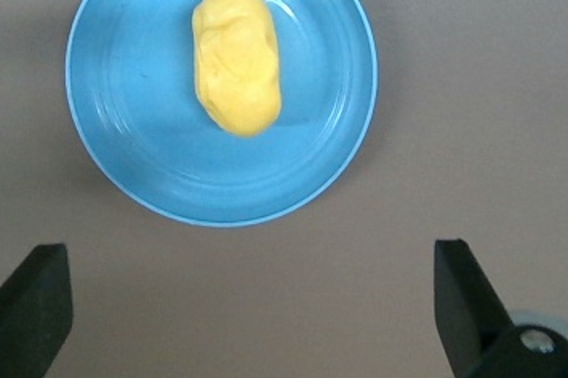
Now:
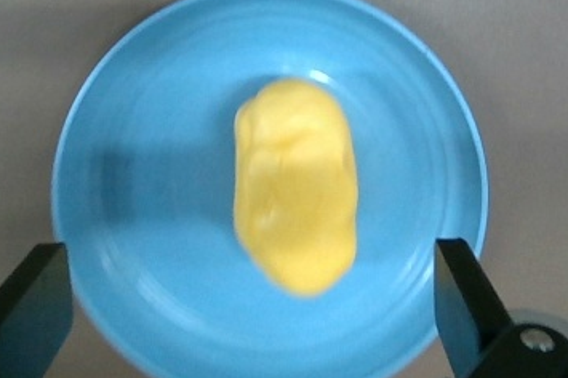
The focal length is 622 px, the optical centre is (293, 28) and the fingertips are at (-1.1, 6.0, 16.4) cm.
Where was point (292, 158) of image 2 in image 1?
[229, 35]
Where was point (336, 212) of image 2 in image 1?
[263, 73]
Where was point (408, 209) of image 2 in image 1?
[324, 83]
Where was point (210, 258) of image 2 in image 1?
[182, 125]
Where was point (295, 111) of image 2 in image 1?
[231, 4]
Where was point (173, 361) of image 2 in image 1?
[160, 198]
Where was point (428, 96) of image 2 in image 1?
[335, 1]
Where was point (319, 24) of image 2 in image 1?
out of view
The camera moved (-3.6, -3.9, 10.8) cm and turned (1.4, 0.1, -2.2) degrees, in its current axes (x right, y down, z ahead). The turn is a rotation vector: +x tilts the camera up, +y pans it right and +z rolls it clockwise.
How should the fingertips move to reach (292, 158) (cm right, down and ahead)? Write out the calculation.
Match in image 1: (229, 35)
Lens distortion: small
Without the rotation = (229, 35) rotated by (-1.4, -0.1, 2.2) degrees = (227, 48)
Parallax in y = 48 - 158 = -110 px
Pixels from centre = 48 - 28 = 20 px
Depth = (focal length * move down - pixels from centre * move ahead) / parallax = (622 * (-3.9) - 20 * 10.8) / (-110) = (-2425.8 - 216) / (-110) = -2641.8 / (-110) = 24.0 cm
Right of the camera = (x - centre x) * depth / focal length = (292 - 293) * 24.0 / 622 = 0.0 cm
Down from the camera = (y - centre y) * depth / focal length = (158 - 28) * 24.0 / 622 = 5.0 cm
Offset = (right, down, depth) - fingertips = (0.0, 5.0, 24.0) - (-1.1, 6.0, 16.4) = (1.1, -1.0, 7.6) cm
Would the fingertips close on that exact spot? no
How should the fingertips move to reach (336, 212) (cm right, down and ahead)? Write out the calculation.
Match in image 1: (263, 73)
Lens distortion: small
Without the rotation = (263, 73) rotated by (-1.4, -0.1, 2.2) degrees = (260, 87)
Parallax in y = 87 - 212 = -125 px
Pixels from centre = 87 - 28 = 59 px
Depth = (focal length * move down - pixels from centre * move ahead) / parallax = (622 * (-3.9) - 59 * 10.8) / (-125) = (-2425.8 - 637.2) / (-125) = -3063 / (-125) = 24.5 cm
Right of the camera = (x - centre x) * depth / focal length = (336 - 293) * 24.5 / 622 = 1.7 cm
Down from the camera = (y - centre y) * depth / focal length = (212 - 28) * 24.5 / 622 = 7.2 cm
Offset = (right, down, depth) - fingertips = (1.7, 7.2, 24.5) - (-1.1, 6.0, 16.4) = (2.8, 1.2, 8.1) cm
Would the fingertips close on that exact spot? no
